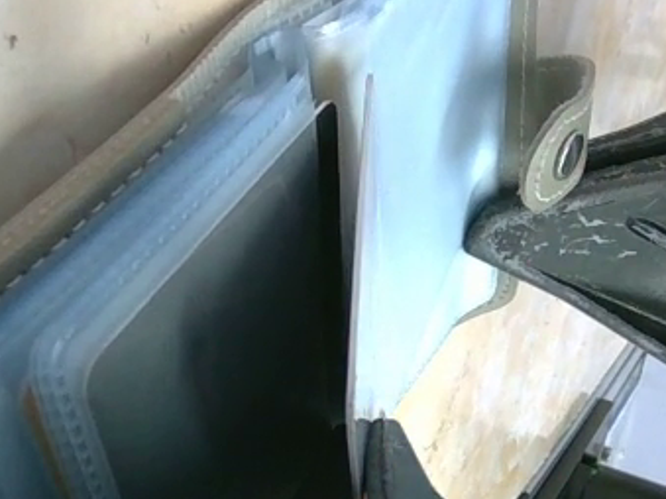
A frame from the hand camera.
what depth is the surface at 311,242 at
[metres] It's about 0.115 metres away.
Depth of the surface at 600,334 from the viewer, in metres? I'd estimate 0.487 metres.
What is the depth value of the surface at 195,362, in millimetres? Depth: 94 millimetres.
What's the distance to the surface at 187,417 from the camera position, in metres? Its depth is about 0.095 metres.
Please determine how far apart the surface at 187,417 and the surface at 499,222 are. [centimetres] 10.6 centimetres
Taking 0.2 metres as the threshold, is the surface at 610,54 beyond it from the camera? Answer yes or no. yes
